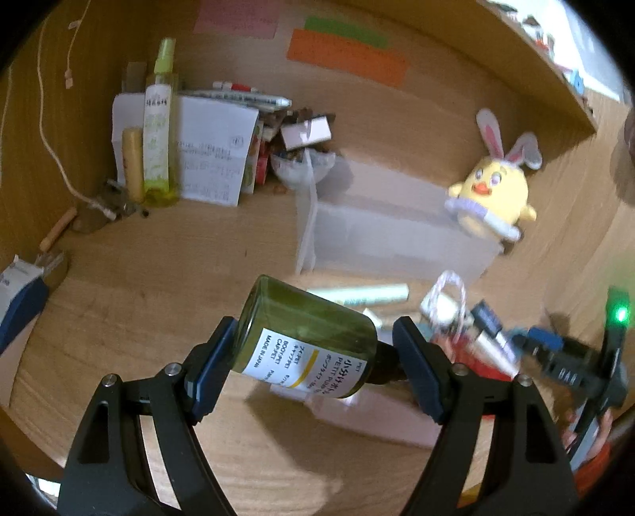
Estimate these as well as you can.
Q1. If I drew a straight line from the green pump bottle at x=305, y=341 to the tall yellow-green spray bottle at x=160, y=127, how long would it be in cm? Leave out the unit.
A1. 27.9

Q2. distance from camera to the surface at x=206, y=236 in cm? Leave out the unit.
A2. 25.1

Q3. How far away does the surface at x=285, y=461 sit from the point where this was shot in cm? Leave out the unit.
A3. 11.0

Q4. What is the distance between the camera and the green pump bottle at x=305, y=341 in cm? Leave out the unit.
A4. 8.4

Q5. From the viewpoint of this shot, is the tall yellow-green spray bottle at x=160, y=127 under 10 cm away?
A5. Nope

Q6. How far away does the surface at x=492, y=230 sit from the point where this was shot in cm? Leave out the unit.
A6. 35.7

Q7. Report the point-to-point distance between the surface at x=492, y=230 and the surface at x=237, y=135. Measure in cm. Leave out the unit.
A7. 43.4

